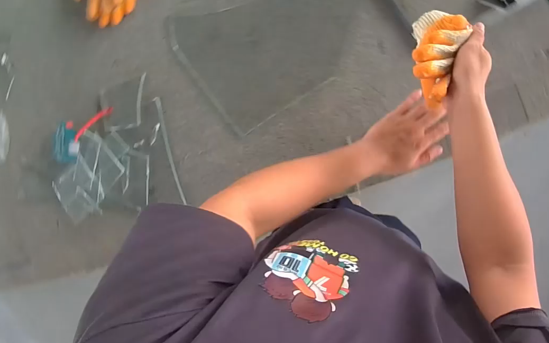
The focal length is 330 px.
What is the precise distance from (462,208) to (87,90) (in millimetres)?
707

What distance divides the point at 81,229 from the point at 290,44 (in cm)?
61.2

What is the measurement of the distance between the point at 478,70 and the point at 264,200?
1.061 ft

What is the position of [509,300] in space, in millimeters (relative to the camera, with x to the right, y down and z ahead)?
(238, 142, 255)

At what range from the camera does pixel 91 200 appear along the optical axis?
0.63 meters

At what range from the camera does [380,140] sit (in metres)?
0.48

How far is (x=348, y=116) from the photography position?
0.56 metres

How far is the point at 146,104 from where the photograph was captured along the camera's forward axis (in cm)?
58.8

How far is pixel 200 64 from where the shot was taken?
1.851 feet

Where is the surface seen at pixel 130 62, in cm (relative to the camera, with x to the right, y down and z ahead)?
(-29.0, -20.8, 57.5)

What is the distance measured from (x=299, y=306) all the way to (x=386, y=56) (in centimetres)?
46.5

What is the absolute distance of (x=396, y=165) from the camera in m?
0.48

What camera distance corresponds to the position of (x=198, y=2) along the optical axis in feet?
1.76

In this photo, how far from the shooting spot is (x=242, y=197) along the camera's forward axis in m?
0.39

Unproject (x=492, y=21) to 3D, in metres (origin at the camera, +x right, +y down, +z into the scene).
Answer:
(0.412, -0.289, 0.475)

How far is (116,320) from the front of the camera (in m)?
0.16

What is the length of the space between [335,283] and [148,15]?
57.5 centimetres

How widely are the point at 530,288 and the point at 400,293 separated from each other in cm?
15.7
